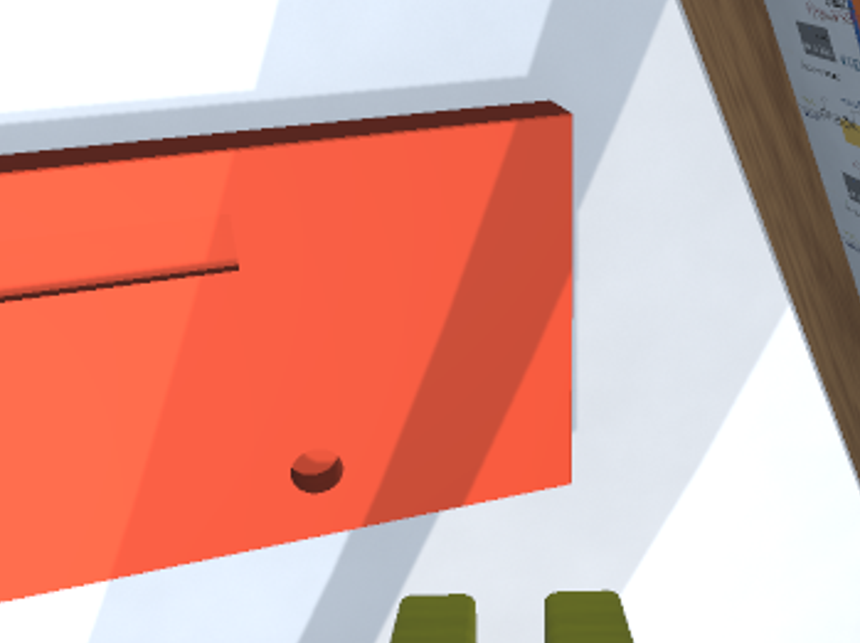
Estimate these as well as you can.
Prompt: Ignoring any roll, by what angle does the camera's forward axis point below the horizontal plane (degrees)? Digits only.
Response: 63

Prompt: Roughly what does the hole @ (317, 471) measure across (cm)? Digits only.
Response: 1.4

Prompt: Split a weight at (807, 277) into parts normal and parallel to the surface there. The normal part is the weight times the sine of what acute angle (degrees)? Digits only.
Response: 90

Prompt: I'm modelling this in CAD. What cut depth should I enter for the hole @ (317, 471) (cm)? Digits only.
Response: 0.9

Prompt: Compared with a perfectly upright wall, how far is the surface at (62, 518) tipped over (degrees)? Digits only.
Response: 90

